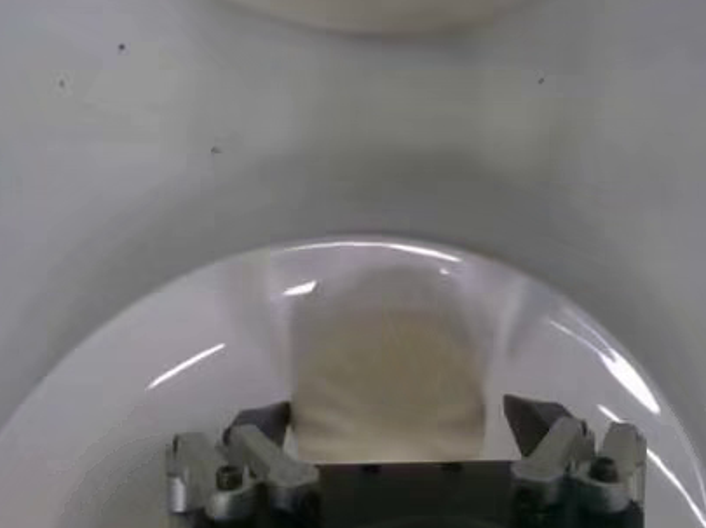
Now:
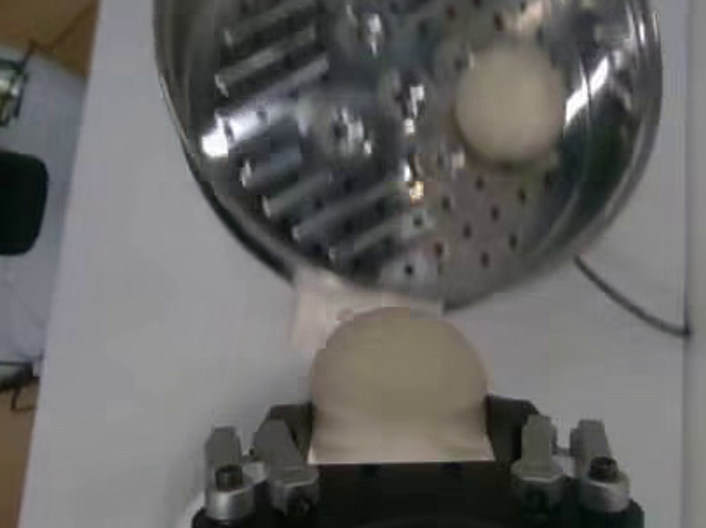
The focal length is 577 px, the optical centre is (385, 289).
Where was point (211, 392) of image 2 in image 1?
[61, 208]
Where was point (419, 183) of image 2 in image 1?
out of view
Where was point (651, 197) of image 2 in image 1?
out of view
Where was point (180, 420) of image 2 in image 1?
[0, 265]
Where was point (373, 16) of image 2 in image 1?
out of view
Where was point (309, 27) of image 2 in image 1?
out of view
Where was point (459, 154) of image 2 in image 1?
out of view
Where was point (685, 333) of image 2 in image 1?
out of view
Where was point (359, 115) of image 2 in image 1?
out of view
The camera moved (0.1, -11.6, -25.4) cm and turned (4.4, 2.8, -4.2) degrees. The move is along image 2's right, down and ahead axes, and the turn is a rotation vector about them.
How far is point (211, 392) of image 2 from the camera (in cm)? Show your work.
Same point in image 1: (61, 208)
Lens distortion: small
With the camera's turn undone = (61, 208) rotated by (-4.4, -2.8, 4.2) degrees = (32, 226)
Disparity in x = 32 - 211 = -179 px
Pixels from centre = 32 - 385 = -353 px
Depth = (focal length * move right - pixels from centre * move ahead) / disparity = (577 * 0.1 - (-353) * (-25.4)) / (-179) = (57.7 - 8966.2) / (-179) = -8908.5 / (-179) = 49.8 cm
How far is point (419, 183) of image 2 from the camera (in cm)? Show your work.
Same point in image 1: out of view, so can't triangulate
Estimated depth: about 39.2 cm
